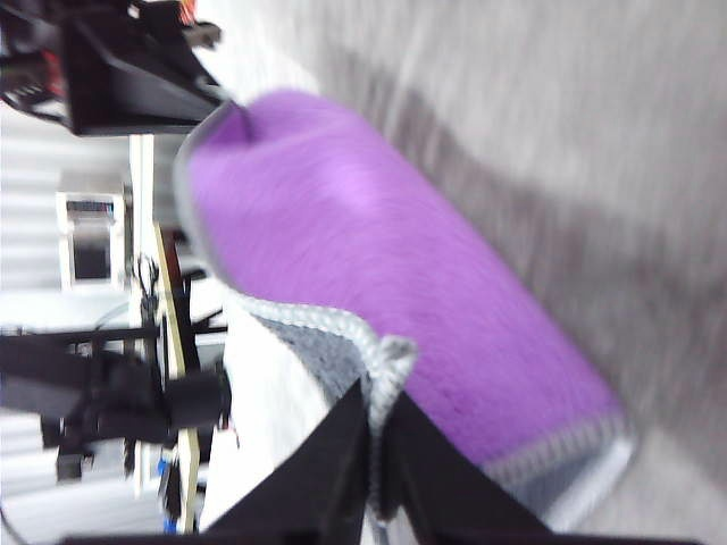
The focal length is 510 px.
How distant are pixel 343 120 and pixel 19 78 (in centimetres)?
17.7

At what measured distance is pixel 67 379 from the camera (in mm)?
454

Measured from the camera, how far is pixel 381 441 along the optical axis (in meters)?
0.10

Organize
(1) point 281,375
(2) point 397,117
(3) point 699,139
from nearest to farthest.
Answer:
(3) point 699,139 → (2) point 397,117 → (1) point 281,375

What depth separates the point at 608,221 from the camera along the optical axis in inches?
4.93

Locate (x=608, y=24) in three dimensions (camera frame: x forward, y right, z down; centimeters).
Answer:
(12.5, 5.7, -6.0)

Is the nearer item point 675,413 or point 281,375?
point 675,413

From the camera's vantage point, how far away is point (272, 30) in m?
0.38

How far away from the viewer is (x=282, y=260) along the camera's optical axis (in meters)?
0.21

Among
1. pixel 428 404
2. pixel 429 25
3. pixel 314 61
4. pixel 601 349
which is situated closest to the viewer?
pixel 601 349

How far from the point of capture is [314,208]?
0.22 metres

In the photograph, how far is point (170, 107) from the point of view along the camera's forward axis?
0.892 feet

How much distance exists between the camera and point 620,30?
0.12 m

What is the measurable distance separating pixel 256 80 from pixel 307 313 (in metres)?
0.35

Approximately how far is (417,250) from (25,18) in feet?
0.78

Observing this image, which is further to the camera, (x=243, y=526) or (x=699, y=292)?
(x=699, y=292)

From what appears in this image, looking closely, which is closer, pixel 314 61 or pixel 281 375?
pixel 314 61

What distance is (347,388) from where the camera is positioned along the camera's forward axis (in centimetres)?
12.8

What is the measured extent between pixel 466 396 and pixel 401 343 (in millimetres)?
57

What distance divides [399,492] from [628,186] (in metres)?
0.09

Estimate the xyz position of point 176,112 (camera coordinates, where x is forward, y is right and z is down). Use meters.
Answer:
(0.274, -0.104, -0.084)

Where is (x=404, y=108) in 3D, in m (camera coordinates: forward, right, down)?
(0.210, 0.013, -0.067)

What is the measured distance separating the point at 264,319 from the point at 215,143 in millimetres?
154
